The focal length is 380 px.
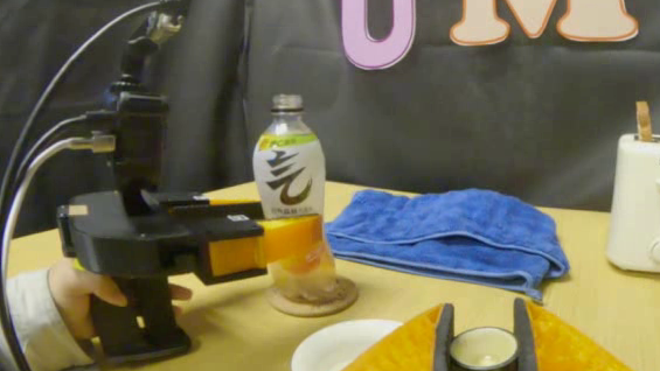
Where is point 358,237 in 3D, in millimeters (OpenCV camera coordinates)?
(37, 81, 519)

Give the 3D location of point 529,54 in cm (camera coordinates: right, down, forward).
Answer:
(38.8, -30.9, 63.6)

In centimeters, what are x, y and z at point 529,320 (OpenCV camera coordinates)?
(6.7, 5.8, 11.4)

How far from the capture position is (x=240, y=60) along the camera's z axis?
1.226m

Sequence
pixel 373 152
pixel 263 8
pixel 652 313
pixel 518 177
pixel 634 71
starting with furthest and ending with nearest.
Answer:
1. pixel 263 8
2. pixel 373 152
3. pixel 518 177
4. pixel 634 71
5. pixel 652 313

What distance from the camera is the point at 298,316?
1.192 feet

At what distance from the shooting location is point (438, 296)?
0.374 metres

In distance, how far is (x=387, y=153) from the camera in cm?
95.1

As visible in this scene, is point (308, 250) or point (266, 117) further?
point (266, 117)

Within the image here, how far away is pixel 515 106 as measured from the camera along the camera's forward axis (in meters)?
0.685

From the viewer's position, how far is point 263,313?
376 millimetres

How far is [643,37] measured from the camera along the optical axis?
457 mm

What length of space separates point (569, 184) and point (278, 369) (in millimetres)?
662

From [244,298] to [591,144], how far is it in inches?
26.38

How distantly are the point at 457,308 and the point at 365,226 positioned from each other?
22.5 cm

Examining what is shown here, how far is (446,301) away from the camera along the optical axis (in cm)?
36.3

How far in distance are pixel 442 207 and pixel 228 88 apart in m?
0.964

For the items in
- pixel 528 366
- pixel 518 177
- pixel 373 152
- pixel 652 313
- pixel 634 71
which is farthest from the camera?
pixel 373 152

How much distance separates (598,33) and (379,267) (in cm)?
63.0

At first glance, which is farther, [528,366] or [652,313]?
[652,313]

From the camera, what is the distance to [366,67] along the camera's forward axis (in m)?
0.939

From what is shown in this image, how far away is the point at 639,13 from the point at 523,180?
1.550 feet

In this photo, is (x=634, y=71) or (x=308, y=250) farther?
(x=634, y=71)
